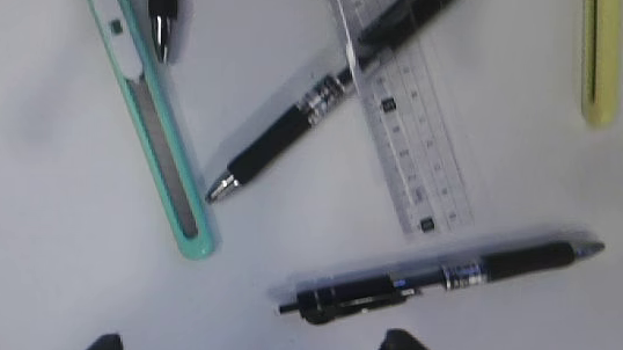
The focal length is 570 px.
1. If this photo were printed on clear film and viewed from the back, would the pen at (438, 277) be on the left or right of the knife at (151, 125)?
Left.
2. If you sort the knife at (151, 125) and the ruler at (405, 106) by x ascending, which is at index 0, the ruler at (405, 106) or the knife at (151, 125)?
The knife.
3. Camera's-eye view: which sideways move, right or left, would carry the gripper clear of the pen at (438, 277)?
Left.
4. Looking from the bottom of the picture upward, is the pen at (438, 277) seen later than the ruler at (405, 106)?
No.
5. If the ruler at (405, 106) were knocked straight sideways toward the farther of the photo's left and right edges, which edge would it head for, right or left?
Left.
